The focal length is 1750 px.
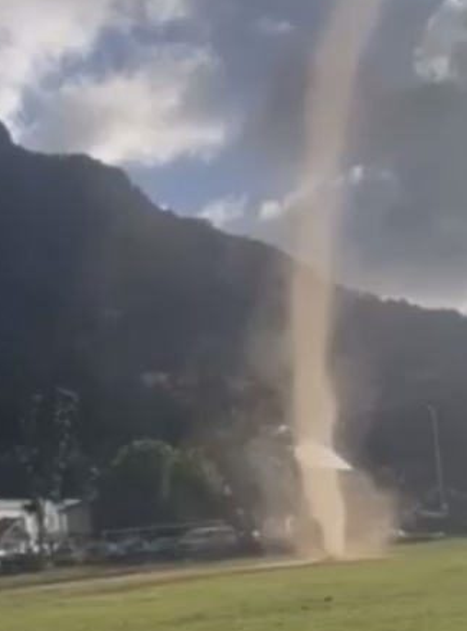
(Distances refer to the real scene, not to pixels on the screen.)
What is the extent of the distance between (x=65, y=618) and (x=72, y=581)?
1995 cm

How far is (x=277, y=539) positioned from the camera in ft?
198

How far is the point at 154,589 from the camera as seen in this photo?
113 ft

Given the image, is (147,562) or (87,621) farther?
(147,562)

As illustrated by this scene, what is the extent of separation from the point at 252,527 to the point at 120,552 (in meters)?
5.71

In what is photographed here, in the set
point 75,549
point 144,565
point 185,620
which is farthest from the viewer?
point 75,549

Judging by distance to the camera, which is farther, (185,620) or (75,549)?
(75,549)

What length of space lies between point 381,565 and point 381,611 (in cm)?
1651

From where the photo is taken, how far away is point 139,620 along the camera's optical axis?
78.4 feet

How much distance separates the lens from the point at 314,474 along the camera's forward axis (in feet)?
232

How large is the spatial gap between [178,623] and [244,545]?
3802 centimetres

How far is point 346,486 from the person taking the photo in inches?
2921

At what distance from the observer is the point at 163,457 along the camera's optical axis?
78163 mm

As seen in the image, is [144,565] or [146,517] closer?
[144,565]

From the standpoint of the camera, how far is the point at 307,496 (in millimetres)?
66145

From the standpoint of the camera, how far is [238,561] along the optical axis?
52.5m

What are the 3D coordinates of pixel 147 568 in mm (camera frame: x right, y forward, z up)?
(-2560, 51819, -7536)

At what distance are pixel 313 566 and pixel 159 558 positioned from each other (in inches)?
753

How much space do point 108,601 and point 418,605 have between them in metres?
9.64

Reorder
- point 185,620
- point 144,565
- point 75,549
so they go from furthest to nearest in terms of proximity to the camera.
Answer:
1. point 75,549
2. point 144,565
3. point 185,620

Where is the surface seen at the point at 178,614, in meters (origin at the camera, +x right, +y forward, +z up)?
(-0.79, 24.67, -4.25)

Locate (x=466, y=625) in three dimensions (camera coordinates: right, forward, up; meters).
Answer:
(2.49, 18.46, -3.32)

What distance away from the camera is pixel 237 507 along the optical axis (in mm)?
66336
